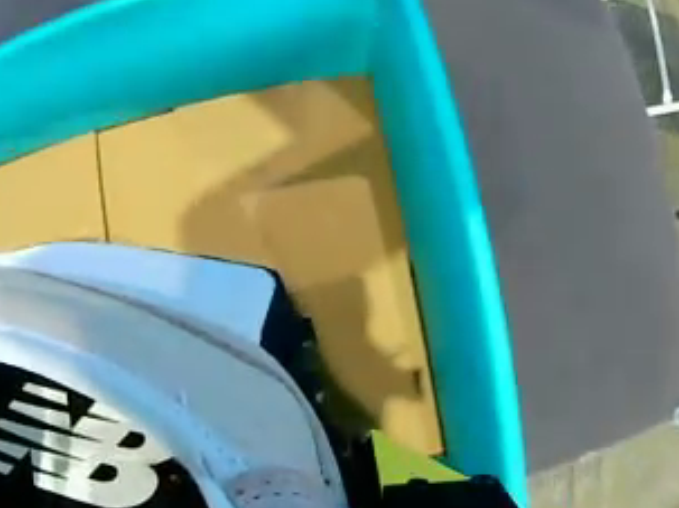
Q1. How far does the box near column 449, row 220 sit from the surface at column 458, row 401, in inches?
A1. 4.4 inches

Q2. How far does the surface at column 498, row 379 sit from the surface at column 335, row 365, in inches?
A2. 5.9 inches

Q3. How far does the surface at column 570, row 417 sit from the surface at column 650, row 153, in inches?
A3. 9.1 inches

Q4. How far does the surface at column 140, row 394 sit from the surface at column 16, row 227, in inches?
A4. 13.4 inches

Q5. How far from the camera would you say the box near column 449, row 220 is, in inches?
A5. 8.4 inches

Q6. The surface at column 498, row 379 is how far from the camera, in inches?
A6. 7.3 inches

